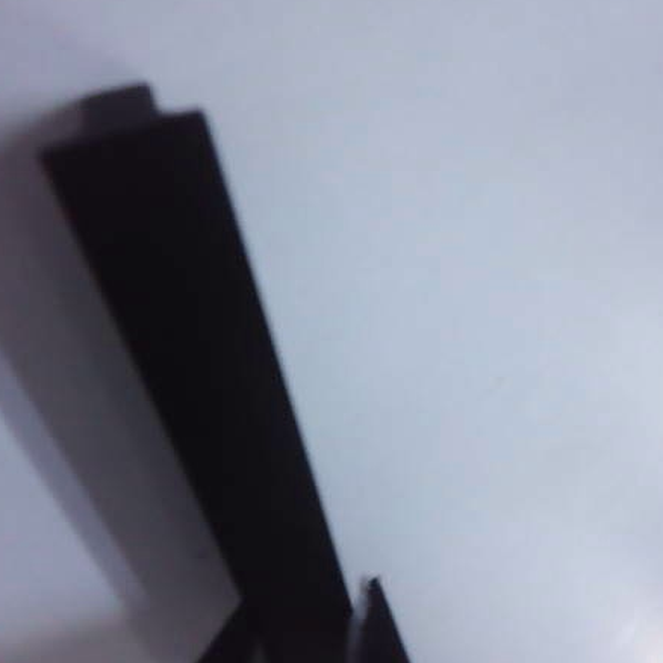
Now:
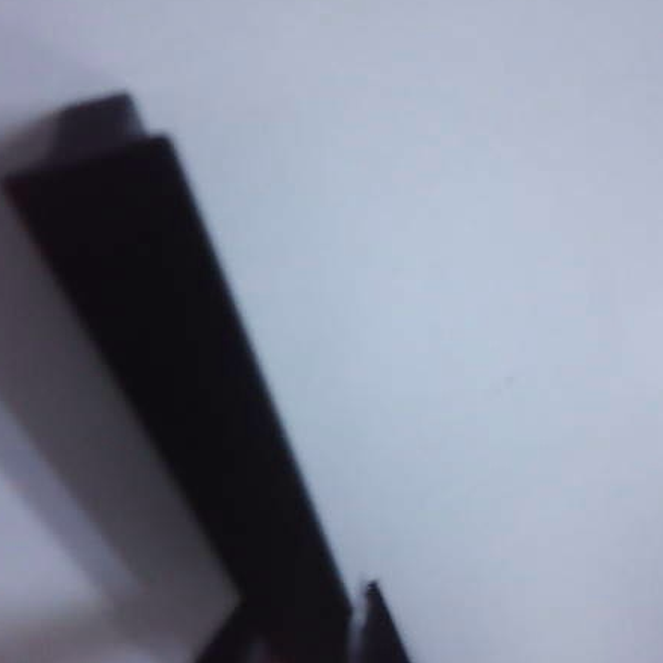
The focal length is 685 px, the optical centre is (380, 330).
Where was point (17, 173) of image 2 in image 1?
on the gripper
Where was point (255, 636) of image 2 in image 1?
on the gripper
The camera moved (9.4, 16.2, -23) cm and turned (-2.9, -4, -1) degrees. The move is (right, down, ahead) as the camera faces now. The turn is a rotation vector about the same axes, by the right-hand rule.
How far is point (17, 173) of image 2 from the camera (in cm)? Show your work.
Match in image 1: it moves with the camera, so can't triangulate
Estimated depth ≈ 6.7 cm
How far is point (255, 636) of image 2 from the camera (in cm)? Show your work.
Match in image 1: it moves with the camera, so can't triangulate
Estimated depth ≈ 8.4 cm
